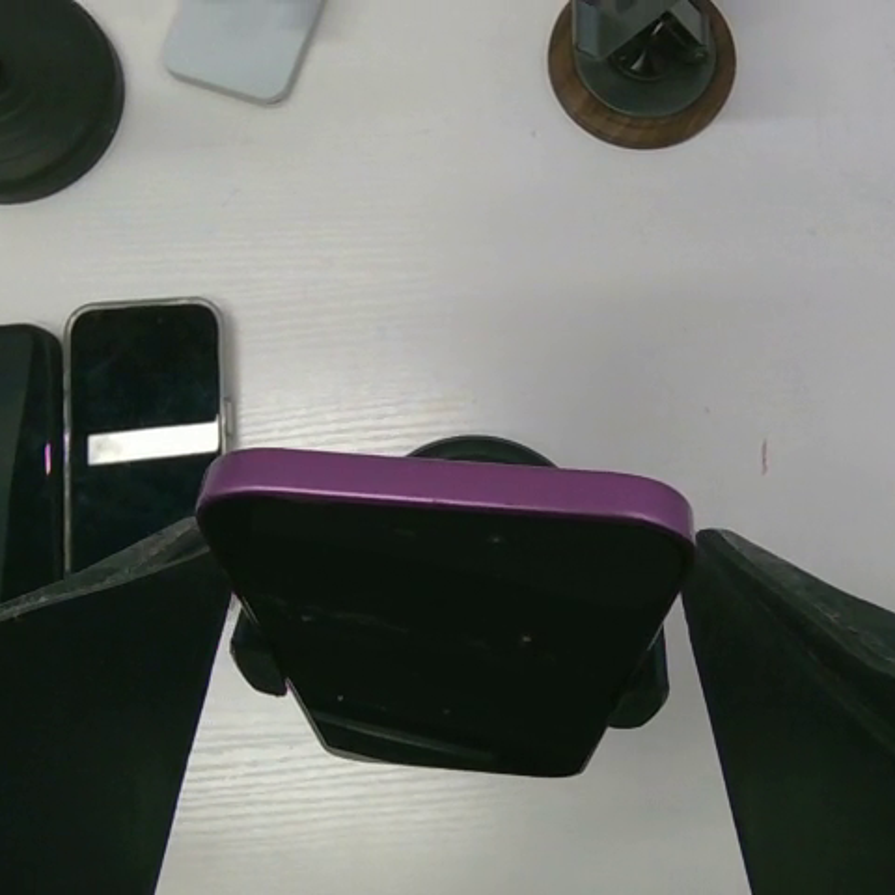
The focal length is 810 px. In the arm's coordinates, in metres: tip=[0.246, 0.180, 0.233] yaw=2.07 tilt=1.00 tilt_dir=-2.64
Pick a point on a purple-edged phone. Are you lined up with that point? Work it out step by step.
Purple-edged phone: at (459, 588)
Going straight down, the gripper lands at: (453, 542)
Gap right in the image ≈ 0.002 m
Gap up in the image ≈ -0.008 m
Image right, in the arm's axes = (cos(yaw), sin(yaw)) = (cos(2.07), sin(2.07)) = (-0.479, 0.878)
Image up, in the arm's axes = (-sin(yaw), cos(yaw)) = (-0.878, -0.479)
Move = gap right × image right + gap up × image up = 0.002 × (-0.479, 0.878) + (-0.008) × (-0.878, -0.479) = (0.006, 0.006) m
Goal = tip + move = (0.246, 0.180) + (0.006, 0.006) = (0.252, 0.186) m
Distance to move = √(0.006² + 0.006²) = 0.008 m
Lined up (within 0.02 m)? 0.008 < 0.02, so yes
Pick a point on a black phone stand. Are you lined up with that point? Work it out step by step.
Black phone stand: at (267, 675)
Going straight down, the gripper lands at: (453, 542)
Gap right in the image ≈ -0.037 m
Gap up in the image ≈ -0.026 m
Image right, in the arm's axes = (cos(yaw), sin(yaw)) = (cos(2.07), sin(2.07)) = (-0.479, 0.878)
Image up, in the arm's axes = (-sin(yaw), cos(yaw)) = (-0.878, -0.479)
Move = gap right × image right + gap up × image up = -0.037 × (-0.479, 0.878) + (-0.026) × (-0.878, -0.479) = (0.041, -0.020) m
Goal = tip + move = (0.246, 0.180) + (0.041, -0.020) = (0.287, 0.160) m
Distance to move = √(0.041² + (-0.020)²) = 0.046 m
Lined up (within 0.02 m)? 0.046 ≥ 0.02, so no
